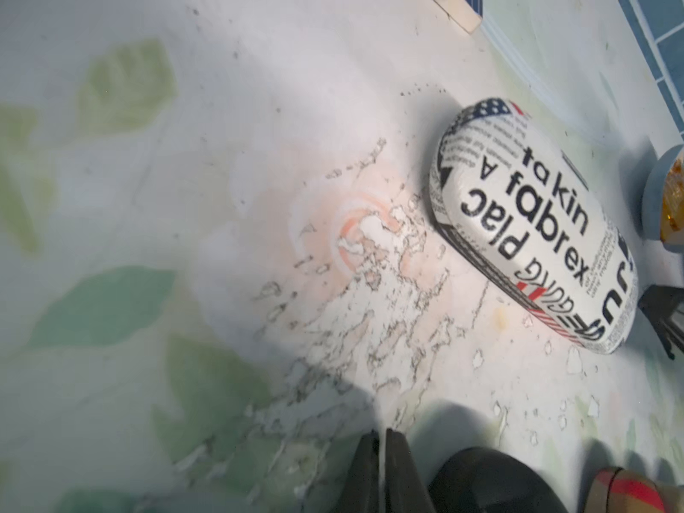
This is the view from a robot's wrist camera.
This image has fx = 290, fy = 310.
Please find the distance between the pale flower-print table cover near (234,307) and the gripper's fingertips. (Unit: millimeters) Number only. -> 60
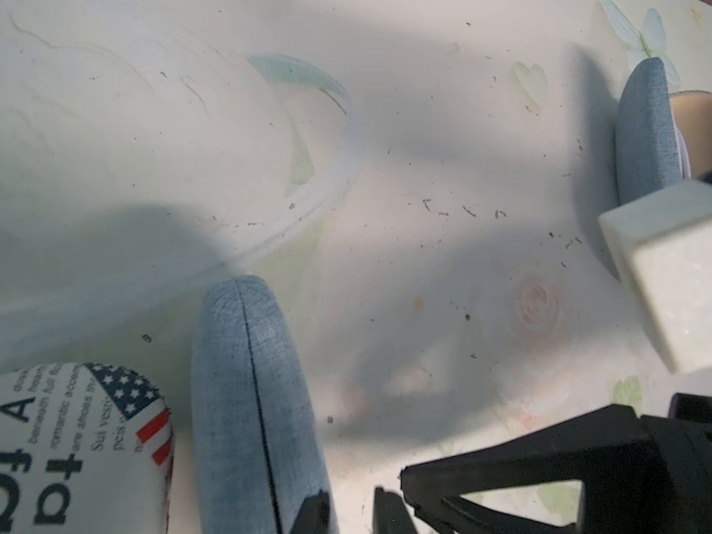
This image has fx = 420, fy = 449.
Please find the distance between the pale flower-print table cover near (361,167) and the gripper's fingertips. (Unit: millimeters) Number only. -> 158
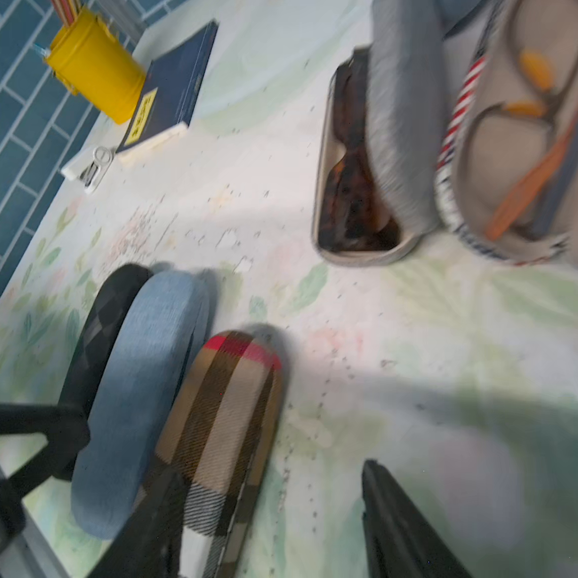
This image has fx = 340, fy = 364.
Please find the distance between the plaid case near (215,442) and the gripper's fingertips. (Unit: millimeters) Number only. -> 83
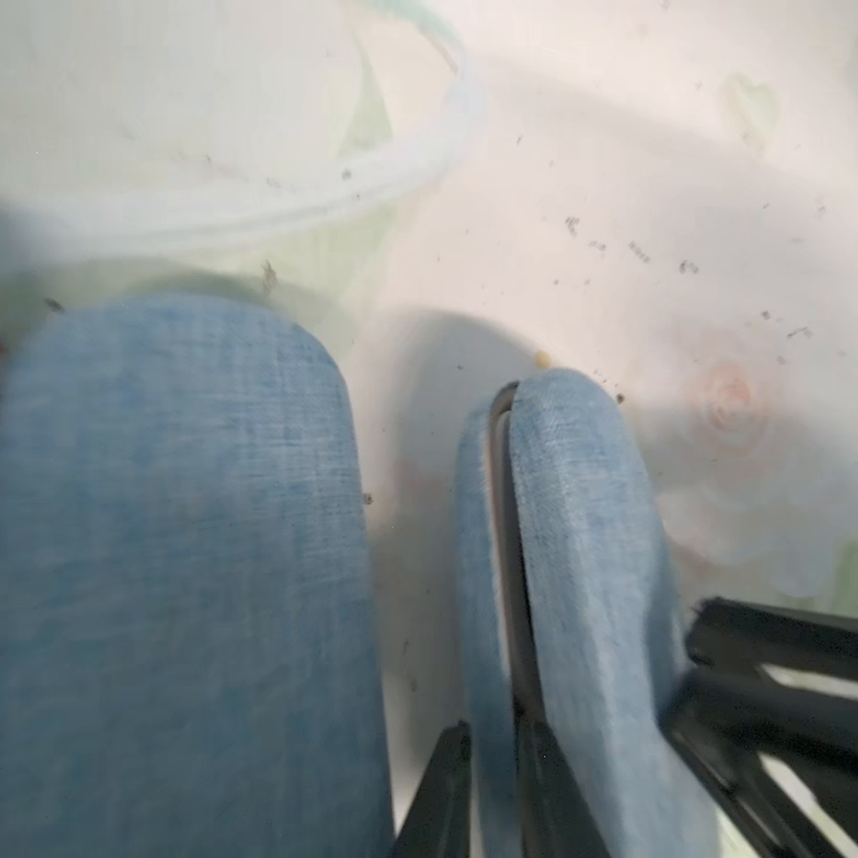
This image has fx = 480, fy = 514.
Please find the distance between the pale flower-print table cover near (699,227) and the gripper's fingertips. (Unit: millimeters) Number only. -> 199
